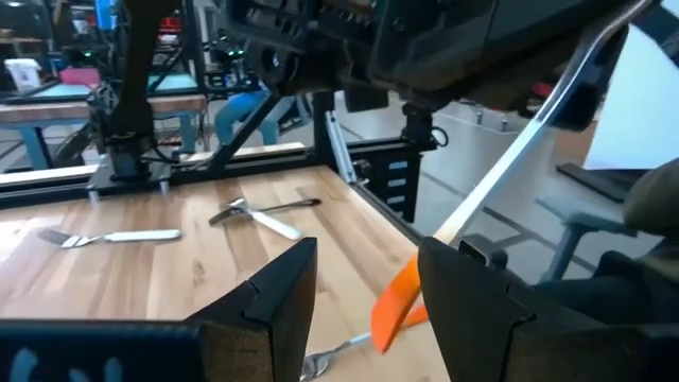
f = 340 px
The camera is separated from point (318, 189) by 61 centimeters.
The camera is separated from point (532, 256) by 193 centimeters.
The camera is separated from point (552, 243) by 205 centimeters.
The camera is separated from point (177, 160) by 65 centimeters.
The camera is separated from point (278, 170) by 69 centimeters.
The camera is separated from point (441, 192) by 270 centimeters.
